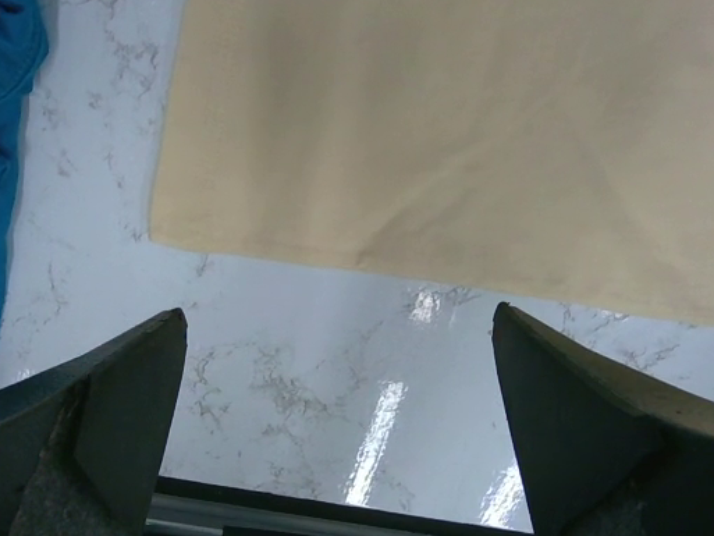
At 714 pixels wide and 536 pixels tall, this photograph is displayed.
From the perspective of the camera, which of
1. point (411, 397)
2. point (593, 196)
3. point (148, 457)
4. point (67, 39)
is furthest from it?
point (411, 397)

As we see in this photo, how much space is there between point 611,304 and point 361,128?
0.147 meters

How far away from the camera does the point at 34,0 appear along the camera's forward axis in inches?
7.19

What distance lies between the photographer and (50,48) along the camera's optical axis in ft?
0.656

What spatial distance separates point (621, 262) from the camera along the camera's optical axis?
252mm

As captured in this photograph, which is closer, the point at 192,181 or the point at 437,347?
the point at 192,181

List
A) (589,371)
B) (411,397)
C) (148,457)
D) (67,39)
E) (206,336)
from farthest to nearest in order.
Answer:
(411,397)
(206,336)
(67,39)
(148,457)
(589,371)

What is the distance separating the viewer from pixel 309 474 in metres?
0.313

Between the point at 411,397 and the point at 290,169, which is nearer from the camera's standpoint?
the point at 290,169

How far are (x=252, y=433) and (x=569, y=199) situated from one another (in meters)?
0.200

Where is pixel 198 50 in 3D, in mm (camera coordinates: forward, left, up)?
(203, 60, 82)

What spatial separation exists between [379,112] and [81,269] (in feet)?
0.498

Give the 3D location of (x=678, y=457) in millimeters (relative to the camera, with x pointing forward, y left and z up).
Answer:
(69, -40, -24)

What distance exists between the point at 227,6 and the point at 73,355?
18.4cm

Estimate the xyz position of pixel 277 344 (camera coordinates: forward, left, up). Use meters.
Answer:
(0.269, 0.039, -0.038)

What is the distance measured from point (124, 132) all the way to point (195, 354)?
11.2cm

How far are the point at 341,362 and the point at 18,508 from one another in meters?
0.206

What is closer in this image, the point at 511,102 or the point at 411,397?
the point at 511,102

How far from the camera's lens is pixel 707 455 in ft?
0.209

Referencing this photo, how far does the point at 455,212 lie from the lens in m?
0.238

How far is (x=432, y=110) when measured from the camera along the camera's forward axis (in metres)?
0.216

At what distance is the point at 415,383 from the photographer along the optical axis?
28.3 centimetres

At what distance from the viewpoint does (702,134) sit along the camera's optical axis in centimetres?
22.5
